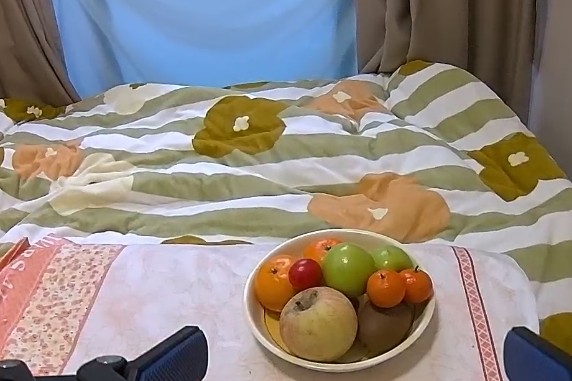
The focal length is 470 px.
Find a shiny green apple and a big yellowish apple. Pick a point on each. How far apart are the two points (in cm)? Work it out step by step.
Shiny green apple: at (349, 265), depth ≈ 45.8 cm
Big yellowish apple: at (319, 322), depth ≈ 40.3 cm
Gap in the image plane ≈ 5.3 cm
Depth gap = 45.8 - 40.3 = 5.5 cm
Distance = √(gap in the image plane² + depth gap²) = √(5.3² + 5.5²) = 7.6 cm
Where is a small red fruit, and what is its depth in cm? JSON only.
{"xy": [305, 271], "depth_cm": 45.5}
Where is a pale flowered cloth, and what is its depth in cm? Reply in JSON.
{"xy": [35, 298], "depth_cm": 51.0}
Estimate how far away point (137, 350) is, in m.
0.46
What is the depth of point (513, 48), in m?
1.47
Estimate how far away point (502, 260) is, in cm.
55.3
